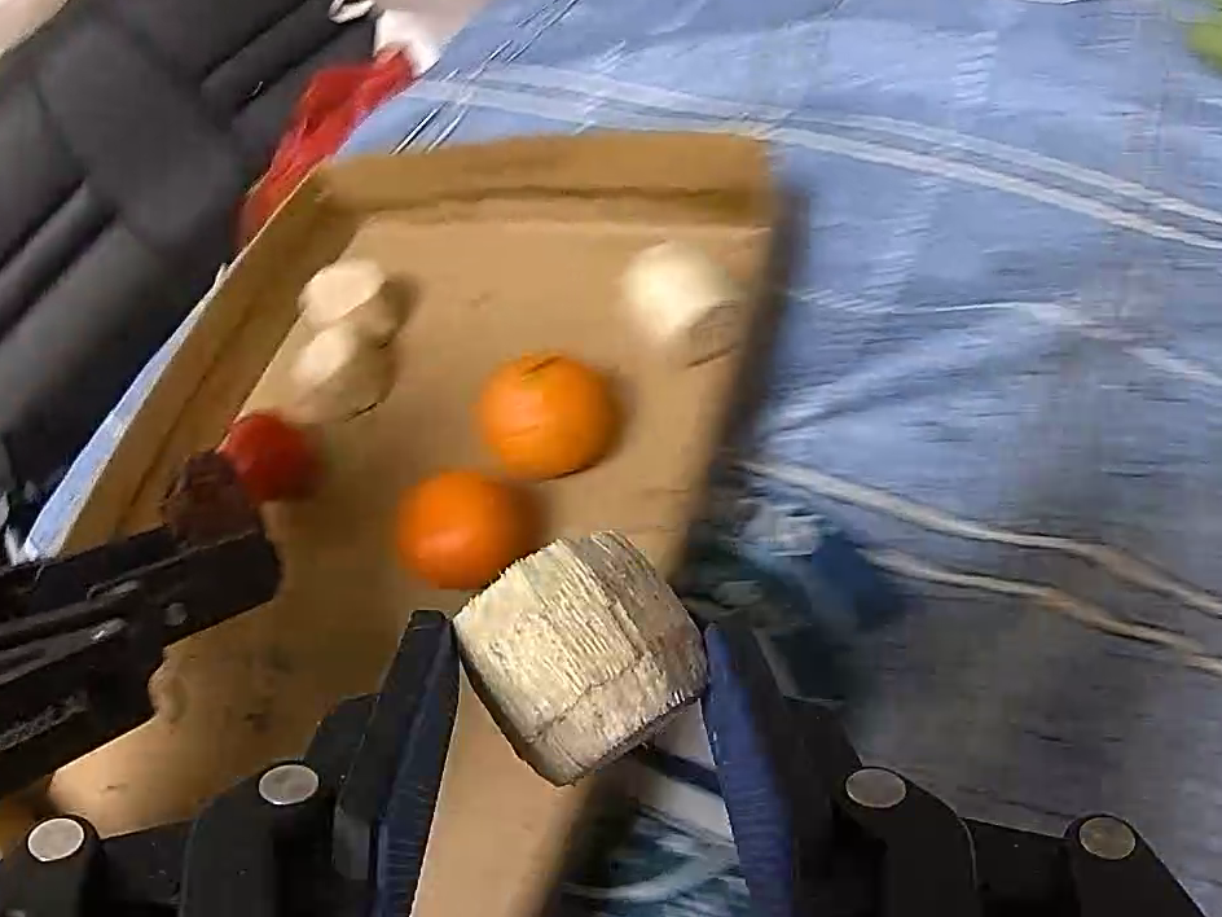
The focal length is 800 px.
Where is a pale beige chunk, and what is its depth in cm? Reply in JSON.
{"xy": [579, 667], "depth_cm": 10.4}
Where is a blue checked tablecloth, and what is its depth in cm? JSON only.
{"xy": [1103, 308], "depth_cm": 19.5}
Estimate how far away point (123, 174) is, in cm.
90.4
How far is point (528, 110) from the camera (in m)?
0.342
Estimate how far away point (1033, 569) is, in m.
0.170
